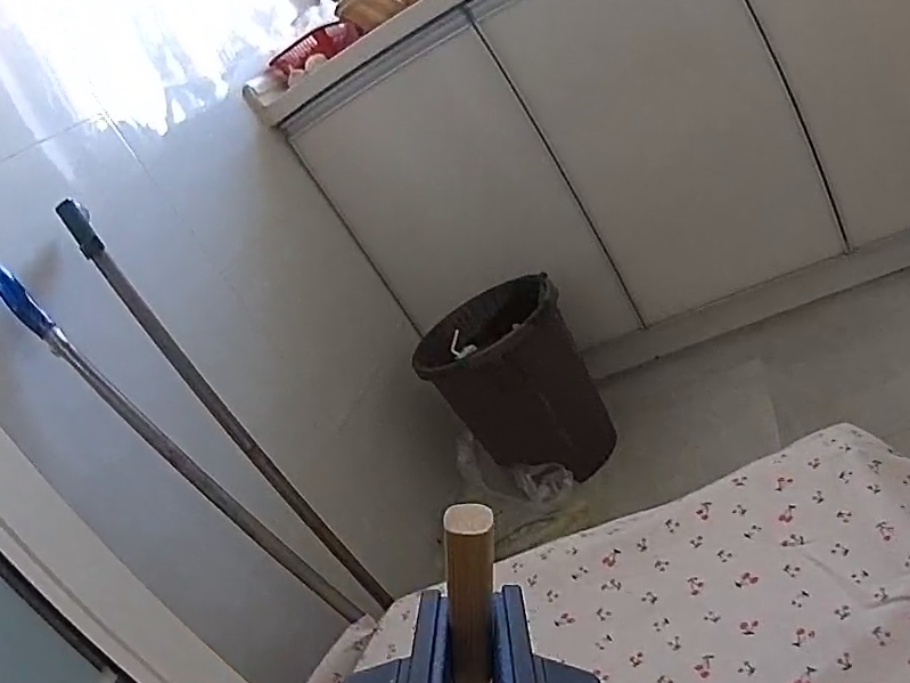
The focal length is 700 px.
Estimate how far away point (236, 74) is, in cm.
108.5
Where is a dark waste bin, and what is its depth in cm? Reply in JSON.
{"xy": [499, 359], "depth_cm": 101.7}
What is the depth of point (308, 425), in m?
1.007
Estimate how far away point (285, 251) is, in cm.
107.7
